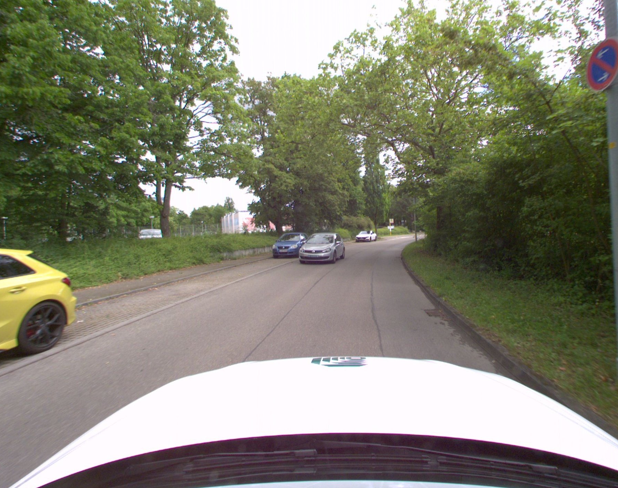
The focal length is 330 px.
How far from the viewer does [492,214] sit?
29.7ft

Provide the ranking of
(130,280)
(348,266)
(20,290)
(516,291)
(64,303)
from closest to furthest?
(20,290) → (64,303) → (516,291) → (130,280) → (348,266)

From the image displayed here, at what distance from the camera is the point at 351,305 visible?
7.00 metres

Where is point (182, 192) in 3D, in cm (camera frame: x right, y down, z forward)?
(-563, -232, 1549)

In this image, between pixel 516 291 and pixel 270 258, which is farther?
pixel 270 258

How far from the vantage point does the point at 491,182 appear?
25.8ft

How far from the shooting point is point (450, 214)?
15288mm

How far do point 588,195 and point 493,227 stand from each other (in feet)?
10.1

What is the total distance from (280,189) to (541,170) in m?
18.6

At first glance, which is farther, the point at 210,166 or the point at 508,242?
the point at 210,166

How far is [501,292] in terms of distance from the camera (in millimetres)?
6652

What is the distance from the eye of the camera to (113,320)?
6161 millimetres

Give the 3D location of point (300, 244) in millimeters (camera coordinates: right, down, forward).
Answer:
(-458, -6, 19741)

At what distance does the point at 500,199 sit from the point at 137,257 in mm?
12604

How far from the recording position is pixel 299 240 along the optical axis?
20.1 m

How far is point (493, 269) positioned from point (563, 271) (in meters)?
3.10

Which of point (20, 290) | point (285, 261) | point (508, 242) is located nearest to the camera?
point (20, 290)

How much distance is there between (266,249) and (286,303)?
16.2m

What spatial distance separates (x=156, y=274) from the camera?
511 inches

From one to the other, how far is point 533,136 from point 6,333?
346 inches

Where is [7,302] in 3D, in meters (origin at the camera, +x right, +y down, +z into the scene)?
(-3.50, 0.67, 4.22)

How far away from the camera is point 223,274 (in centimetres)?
1248

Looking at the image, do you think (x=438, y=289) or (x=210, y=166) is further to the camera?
(x=210, y=166)
